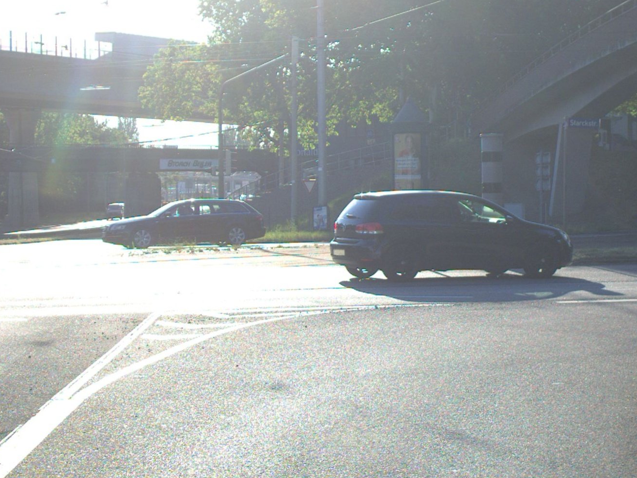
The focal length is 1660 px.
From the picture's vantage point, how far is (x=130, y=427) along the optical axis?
1066 cm

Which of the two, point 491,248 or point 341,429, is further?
point 491,248

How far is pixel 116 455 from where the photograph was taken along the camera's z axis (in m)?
9.50

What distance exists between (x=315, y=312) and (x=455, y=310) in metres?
1.78

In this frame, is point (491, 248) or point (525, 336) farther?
point (491, 248)

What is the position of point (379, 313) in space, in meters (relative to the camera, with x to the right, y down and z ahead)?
(0.74, 0.90, 20.14)

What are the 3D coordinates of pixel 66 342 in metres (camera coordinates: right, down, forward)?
(-2.57, 1.05, 16.93)

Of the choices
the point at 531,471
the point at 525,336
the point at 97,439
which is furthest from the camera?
the point at 525,336

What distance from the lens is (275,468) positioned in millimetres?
9309

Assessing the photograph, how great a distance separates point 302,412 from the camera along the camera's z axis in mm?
11515

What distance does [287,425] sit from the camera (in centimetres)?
1082

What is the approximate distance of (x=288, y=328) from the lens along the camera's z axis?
18409 millimetres

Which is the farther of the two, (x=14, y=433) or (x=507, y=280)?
(x=507, y=280)

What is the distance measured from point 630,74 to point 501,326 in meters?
44.9

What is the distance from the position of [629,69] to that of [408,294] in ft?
132

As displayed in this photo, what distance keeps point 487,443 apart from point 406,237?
16305 mm

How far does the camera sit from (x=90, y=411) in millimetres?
11475

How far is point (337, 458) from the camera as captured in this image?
31.1ft

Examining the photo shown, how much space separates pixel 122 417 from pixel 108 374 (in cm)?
289

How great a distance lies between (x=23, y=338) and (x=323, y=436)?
7.64 m

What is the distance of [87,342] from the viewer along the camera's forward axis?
1681 cm

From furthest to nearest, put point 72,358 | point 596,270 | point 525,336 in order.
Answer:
point 596,270
point 525,336
point 72,358

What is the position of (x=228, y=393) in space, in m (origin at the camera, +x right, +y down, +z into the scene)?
(-0.68, 1.16, 12.54)
